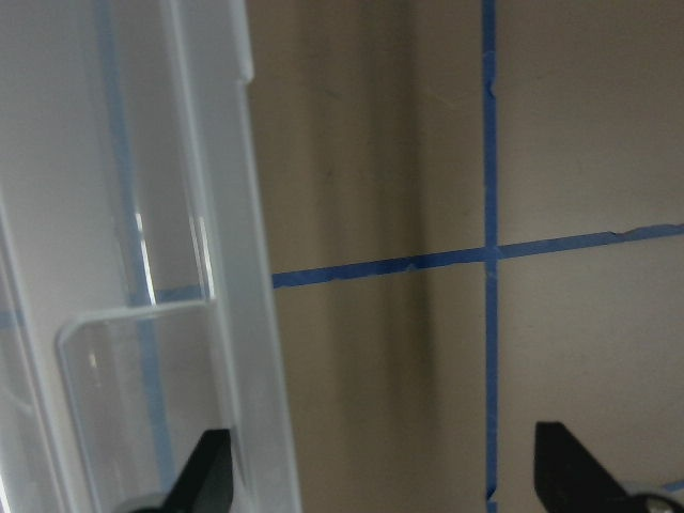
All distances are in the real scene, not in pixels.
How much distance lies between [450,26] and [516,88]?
0.06m

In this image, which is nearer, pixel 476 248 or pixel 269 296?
pixel 269 296

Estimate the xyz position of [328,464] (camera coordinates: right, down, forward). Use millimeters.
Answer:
(-11, 150, 361)

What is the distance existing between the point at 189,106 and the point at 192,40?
36 mm

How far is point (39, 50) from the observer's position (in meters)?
0.26

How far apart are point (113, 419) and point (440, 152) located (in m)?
0.27

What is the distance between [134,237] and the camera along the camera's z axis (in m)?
0.30

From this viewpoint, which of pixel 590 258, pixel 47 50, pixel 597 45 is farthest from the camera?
pixel 590 258

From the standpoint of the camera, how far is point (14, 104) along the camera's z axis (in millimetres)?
266

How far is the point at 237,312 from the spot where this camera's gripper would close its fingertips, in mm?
181

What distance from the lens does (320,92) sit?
0.30 m

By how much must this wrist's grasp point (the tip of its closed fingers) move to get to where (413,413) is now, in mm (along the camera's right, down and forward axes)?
(40, 58, 209)

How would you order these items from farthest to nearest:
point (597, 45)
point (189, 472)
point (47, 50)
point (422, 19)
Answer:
point (597, 45)
point (422, 19)
point (47, 50)
point (189, 472)

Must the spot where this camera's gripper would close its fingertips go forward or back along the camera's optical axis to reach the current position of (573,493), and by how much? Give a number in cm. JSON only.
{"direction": "back", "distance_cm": 4.0}

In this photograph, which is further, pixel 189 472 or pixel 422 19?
pixel 422 19

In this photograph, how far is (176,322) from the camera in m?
0.31

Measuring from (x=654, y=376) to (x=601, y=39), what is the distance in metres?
0.28

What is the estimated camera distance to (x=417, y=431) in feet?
1.23

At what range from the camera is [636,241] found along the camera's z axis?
15.17 inches

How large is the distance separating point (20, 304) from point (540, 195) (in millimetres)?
344

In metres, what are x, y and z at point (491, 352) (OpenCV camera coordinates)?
(0.112, 0.071, 0.375)

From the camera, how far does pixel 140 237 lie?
29.7 cm

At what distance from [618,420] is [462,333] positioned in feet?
0.57

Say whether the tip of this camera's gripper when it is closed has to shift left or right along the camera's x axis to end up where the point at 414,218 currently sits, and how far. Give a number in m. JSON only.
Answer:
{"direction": "right", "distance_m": 0.036}

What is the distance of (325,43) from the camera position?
298 mm

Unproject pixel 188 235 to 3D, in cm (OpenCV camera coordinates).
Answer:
(-9.5, -1.4, 30.3)

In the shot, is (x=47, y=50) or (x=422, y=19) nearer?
(x=47, y=50)
